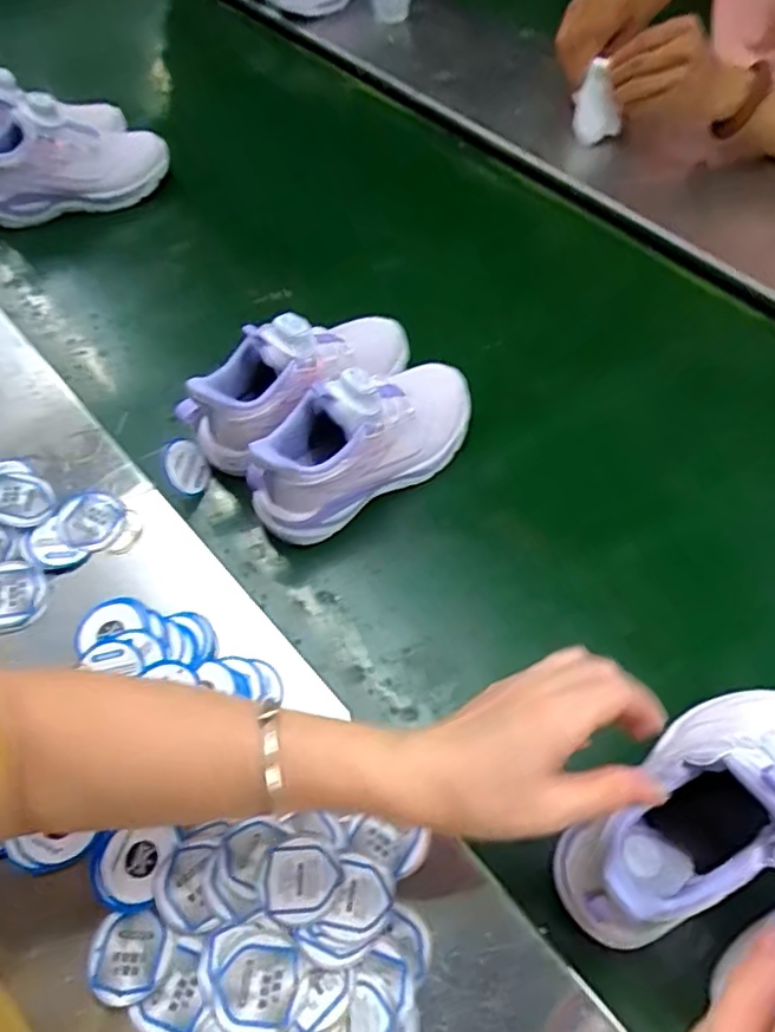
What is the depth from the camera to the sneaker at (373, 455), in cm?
55.0
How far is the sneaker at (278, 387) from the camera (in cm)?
57.5
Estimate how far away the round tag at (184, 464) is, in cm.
57.0
